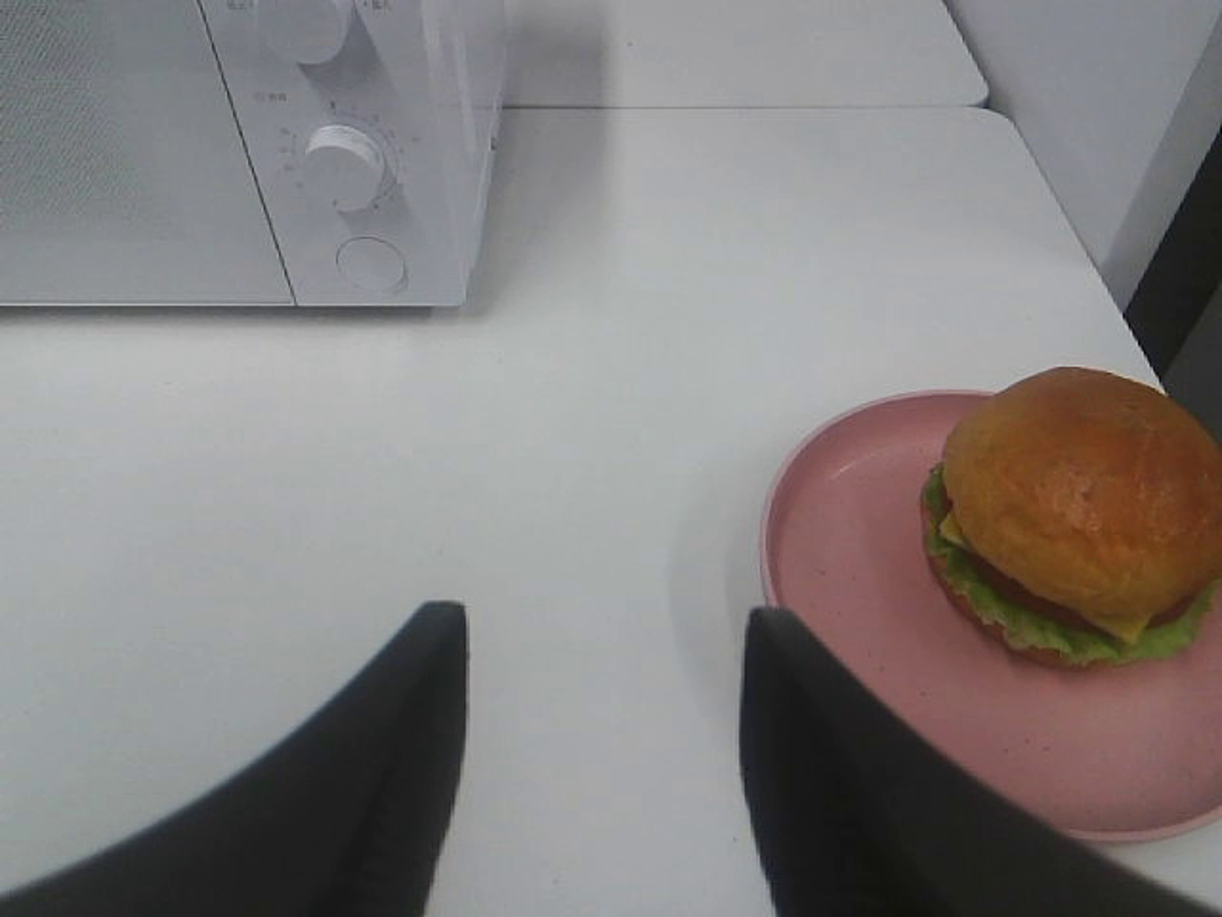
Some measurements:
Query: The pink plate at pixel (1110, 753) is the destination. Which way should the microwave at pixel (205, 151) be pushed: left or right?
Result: right
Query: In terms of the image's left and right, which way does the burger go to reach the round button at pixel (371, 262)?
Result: left
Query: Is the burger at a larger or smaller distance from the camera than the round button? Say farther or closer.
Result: closer
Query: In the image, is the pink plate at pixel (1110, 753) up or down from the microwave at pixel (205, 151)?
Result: down
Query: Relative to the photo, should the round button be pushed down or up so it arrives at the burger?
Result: down
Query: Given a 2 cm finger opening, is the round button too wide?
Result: yes
